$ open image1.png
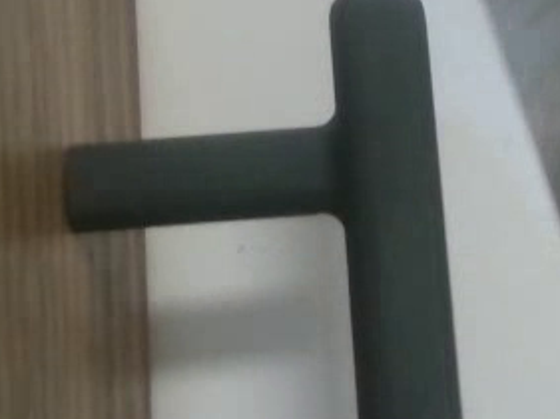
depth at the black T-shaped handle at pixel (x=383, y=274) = 15.8 cm
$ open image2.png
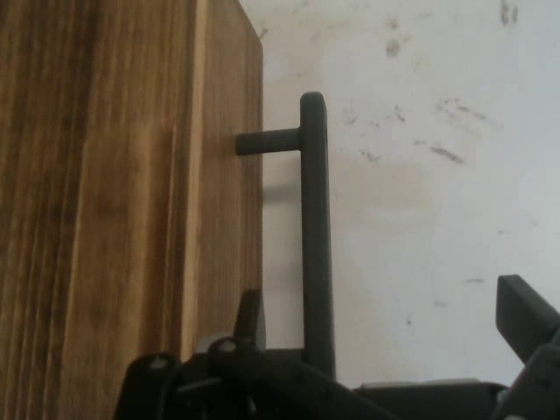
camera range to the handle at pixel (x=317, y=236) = 31.4 cm
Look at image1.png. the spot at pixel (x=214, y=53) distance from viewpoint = 26.1 cm
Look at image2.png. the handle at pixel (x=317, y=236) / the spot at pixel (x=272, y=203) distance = 7.3 cm
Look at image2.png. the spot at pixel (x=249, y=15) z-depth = 42.6 cm
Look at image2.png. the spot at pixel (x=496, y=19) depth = 37.2 cm
